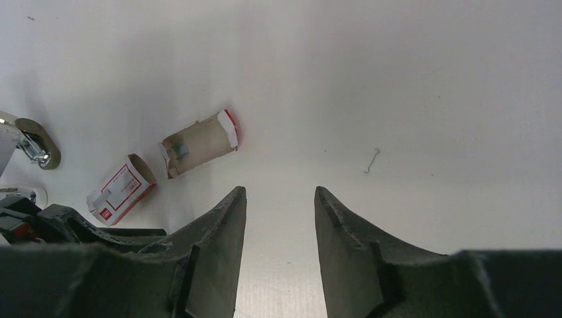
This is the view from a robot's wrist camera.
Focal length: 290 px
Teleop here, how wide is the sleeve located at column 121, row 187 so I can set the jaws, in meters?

0.039 meters

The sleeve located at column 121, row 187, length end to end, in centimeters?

7.2 centimeters

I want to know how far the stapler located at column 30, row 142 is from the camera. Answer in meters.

0.314 meters

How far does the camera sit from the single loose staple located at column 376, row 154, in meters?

0.214 meters

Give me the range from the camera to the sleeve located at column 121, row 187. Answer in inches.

10.6 inches

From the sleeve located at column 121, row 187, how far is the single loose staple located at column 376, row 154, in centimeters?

23.3 centimeters

